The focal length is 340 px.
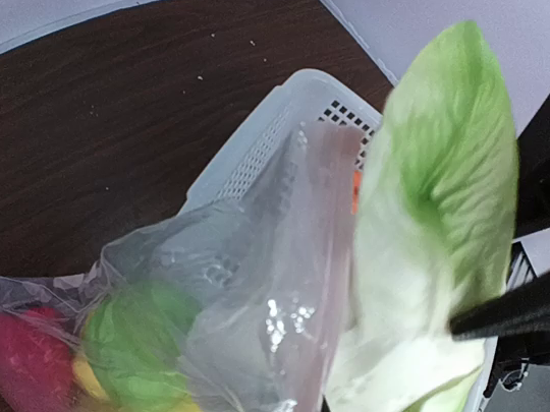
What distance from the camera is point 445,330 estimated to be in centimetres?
9.3

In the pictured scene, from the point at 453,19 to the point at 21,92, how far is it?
635 mm

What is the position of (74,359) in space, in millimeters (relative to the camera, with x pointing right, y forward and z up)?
(-156, 215, -115)

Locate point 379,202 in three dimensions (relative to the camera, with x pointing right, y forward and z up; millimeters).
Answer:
(29, 93, 1)

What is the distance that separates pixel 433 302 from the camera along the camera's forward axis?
9.0 cm

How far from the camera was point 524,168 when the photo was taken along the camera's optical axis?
87mm

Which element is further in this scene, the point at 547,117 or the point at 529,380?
the point at 529,380

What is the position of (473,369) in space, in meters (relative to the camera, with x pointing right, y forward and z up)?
(0.074, 0.104, -0.062)

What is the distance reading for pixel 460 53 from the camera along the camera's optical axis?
81 millimetres

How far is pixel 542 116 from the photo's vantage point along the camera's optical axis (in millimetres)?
85

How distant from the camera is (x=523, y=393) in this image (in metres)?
0.446

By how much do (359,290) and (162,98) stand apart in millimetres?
354

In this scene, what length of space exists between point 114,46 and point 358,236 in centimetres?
41.7

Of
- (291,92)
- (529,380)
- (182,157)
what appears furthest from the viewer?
(529,380)

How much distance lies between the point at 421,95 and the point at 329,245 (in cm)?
5.1

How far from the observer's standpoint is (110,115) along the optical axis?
1.120ft

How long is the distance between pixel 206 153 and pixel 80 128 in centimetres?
14.3

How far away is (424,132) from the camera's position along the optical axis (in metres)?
0.089

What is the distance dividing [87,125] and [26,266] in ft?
0.518

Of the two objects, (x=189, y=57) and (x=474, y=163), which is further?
(x=189, y=57)

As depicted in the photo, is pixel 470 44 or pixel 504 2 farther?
pixel 504 2

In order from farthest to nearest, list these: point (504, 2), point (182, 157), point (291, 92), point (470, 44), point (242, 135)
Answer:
point (504, 2), point (182, 157), point (291, 92), point (242, 135), point (470, 44)

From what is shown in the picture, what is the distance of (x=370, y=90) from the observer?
532 mm
